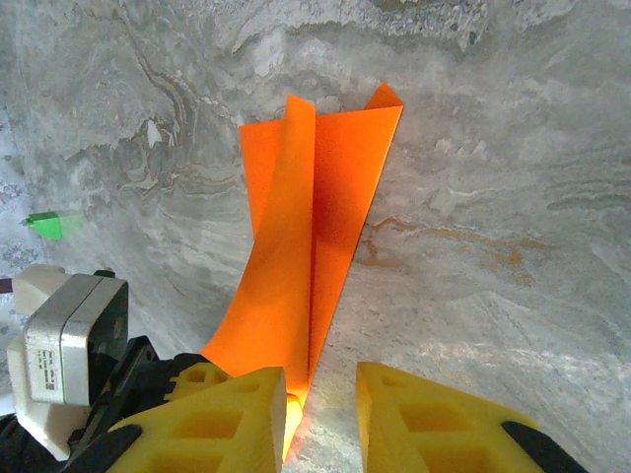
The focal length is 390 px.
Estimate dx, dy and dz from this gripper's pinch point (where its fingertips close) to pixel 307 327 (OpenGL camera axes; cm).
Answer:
(-0.5, -0.6, -8.2)

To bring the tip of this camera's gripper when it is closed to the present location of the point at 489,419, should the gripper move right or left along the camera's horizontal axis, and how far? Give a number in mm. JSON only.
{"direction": "right", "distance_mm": 28}

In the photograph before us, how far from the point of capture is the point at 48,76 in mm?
422

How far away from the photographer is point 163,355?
34.1 cm

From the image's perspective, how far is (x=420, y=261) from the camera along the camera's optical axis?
0.135 m

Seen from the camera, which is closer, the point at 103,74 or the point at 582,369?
the point at 582,369

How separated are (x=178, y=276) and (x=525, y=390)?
23.3 cm

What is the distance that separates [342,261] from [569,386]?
0.282 feet

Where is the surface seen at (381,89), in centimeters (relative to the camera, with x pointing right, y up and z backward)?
(2.2, 5.1, -13.2)

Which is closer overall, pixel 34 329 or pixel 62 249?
pixel 34 329

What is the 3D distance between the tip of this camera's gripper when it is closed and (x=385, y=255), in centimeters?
6.4

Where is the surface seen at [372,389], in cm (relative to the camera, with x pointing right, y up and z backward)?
(1.1, -3.0, -7.6)

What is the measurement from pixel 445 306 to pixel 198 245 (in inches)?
6.69

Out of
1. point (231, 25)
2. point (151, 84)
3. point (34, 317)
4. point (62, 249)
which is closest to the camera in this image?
point (34, 317)

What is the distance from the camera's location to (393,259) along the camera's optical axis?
143mm

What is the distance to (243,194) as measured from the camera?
7.99 inches

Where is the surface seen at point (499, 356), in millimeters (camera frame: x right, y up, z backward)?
(58, -38, -122)

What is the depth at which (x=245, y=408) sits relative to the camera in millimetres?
70

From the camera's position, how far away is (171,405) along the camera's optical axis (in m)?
0.072

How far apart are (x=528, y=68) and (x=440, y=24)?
0.030 meters

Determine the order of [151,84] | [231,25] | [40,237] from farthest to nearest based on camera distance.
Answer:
[40,237]
[151,84]
[231,25]

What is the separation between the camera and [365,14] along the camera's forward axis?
0.429ft

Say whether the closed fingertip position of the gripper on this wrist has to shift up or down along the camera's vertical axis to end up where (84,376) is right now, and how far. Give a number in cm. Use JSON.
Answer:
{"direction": "down", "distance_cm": 1.9}

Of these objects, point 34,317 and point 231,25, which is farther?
point 231,25

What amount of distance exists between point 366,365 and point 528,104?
0.080 meters

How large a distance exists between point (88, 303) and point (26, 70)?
0.501m

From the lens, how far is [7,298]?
25.33 inches
